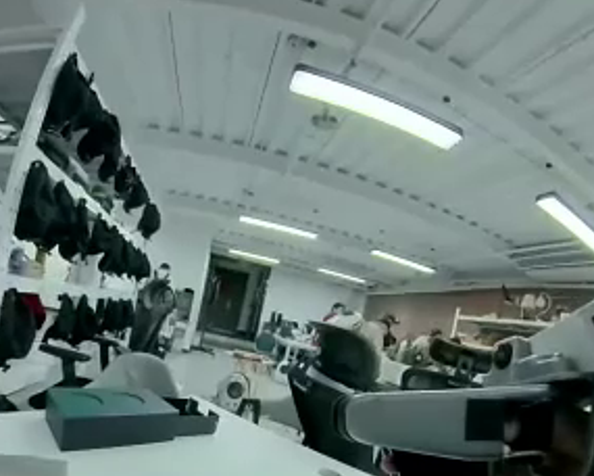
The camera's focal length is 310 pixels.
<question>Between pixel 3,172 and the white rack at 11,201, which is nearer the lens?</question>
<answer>the white rack at 11,201</answer>
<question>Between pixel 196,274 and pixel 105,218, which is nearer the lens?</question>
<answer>pixel 105,218</answer>
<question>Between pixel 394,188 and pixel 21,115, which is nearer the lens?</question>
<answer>pixel 21,115</answer>
